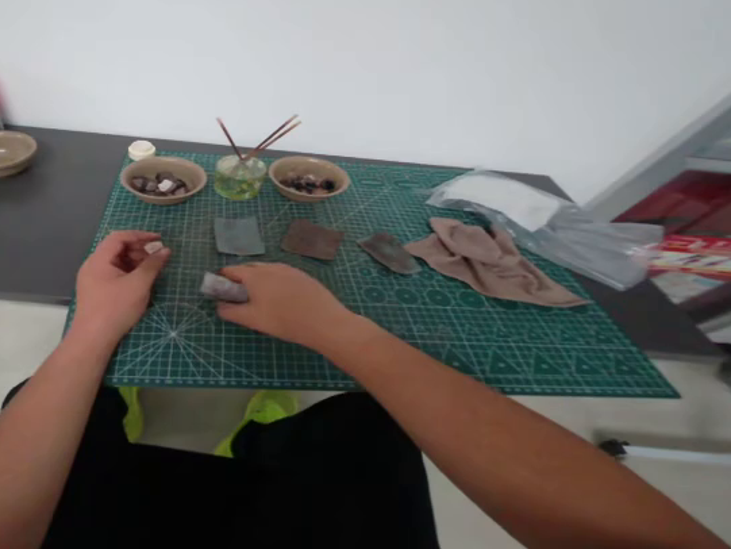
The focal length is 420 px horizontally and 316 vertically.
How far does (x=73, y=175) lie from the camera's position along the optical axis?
20.42 inches

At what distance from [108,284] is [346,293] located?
0.856 feet

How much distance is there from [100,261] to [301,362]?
232 millimetres

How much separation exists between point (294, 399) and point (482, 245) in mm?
718

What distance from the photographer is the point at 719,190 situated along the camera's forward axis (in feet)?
6.096

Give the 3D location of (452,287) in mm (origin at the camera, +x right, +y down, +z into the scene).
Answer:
(94, 16, 575)

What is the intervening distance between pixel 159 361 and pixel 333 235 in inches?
11.37

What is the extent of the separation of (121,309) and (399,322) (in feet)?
0.954

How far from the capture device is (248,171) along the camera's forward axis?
540 millimetres

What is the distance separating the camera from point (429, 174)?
74.2 cm

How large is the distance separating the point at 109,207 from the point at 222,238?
6.34 inches

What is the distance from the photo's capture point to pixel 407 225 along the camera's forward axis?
0.631 m

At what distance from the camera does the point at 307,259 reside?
52.5cm

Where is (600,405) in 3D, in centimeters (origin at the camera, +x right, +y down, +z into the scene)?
(55.9, 41.5, 150.1)

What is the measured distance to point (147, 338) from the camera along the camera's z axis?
0.404 m

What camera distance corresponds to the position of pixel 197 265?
1.515 ft

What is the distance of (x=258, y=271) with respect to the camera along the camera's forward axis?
0.386 metres

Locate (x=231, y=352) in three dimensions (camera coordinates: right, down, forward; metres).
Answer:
(-0.129, 0.104, 0.429)
